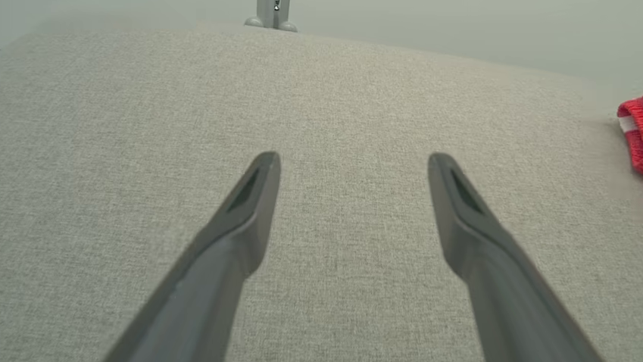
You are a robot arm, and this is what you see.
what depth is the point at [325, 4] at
Roughly 693 mm.
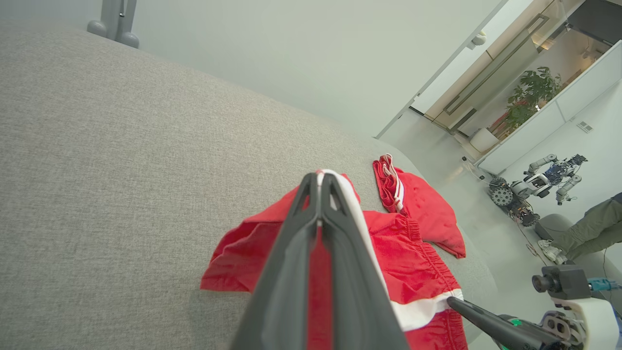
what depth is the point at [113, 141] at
Roughly 210 mm.
